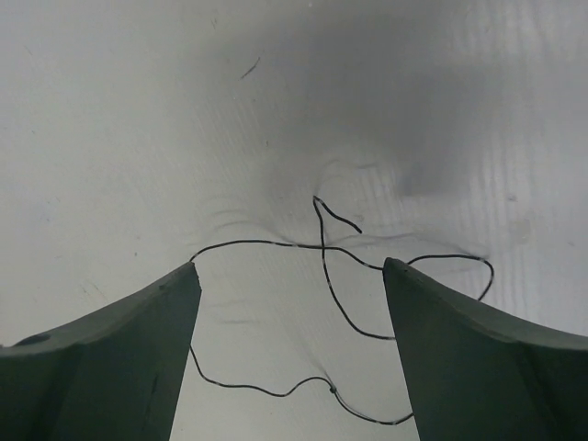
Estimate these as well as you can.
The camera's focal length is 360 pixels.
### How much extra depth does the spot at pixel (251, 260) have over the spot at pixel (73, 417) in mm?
164

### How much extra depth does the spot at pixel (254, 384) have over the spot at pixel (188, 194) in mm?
81

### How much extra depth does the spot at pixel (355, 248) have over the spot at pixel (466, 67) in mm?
59

